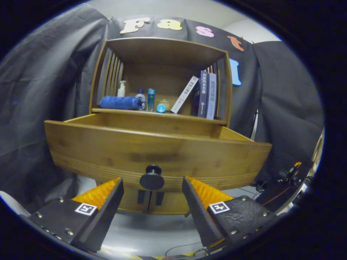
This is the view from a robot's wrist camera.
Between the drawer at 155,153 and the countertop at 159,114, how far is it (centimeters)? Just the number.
27.2
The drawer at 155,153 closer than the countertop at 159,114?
Yes
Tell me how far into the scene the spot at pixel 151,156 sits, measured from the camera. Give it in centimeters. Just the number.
16.1
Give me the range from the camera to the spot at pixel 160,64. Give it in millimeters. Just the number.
664
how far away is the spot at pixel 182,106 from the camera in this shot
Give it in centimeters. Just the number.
74.1
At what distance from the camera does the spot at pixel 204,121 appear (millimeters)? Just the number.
437
